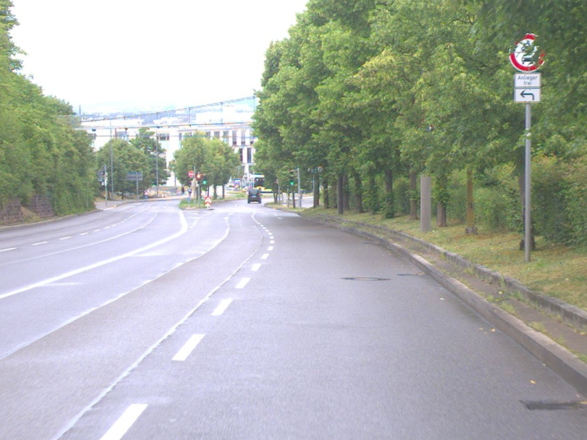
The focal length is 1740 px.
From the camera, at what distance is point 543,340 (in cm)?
1664

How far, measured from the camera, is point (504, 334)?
59.2 ft

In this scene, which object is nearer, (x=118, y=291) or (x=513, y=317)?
(x=513, y=317)

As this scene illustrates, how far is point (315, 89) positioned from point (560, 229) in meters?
37.1

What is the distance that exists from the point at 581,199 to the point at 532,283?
7.30 meters

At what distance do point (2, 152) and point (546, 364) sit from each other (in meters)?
49.0

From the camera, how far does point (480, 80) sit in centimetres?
2778

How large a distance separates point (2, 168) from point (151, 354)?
157ft

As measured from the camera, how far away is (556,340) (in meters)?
15.9

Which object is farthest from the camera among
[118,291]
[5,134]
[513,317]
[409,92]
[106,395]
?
[5,134]

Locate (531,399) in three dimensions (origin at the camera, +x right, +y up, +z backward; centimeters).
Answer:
(174, -130, -1273)

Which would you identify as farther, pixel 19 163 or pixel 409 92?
pixel 19 163

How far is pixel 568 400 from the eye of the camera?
12794mm

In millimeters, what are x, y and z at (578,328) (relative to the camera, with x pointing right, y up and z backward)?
(2775, -1053, -16906)

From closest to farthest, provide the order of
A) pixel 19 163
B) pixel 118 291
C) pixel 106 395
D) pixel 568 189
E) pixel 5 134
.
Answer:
pixel 106 395 → pixel 118 291 → pixel 568 189 → pixel 5 134 → pixel 19 163

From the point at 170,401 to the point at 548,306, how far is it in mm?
8509

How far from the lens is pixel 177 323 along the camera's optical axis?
19.1m

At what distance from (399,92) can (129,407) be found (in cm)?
3646

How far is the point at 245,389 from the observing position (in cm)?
1312

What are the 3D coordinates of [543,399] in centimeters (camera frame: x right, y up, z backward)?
(187, -133, -1296)

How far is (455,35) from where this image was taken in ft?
95.8

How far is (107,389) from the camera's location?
13.1m

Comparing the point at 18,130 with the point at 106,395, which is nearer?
the point at 106,395
